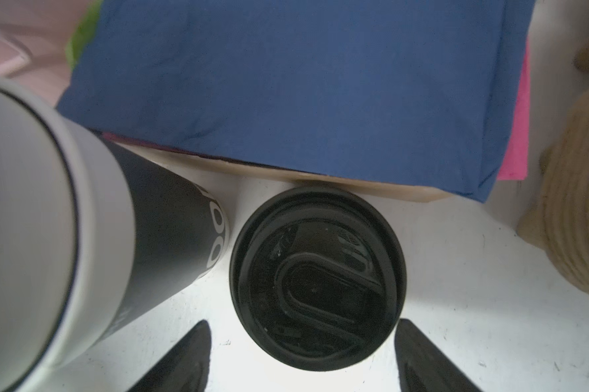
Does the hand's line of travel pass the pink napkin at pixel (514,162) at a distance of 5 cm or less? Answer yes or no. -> No
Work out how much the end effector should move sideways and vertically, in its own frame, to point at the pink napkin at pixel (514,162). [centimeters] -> 8.9 cm right, then 6.2 cm up
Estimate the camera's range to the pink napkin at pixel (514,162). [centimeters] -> ~9.1 cm
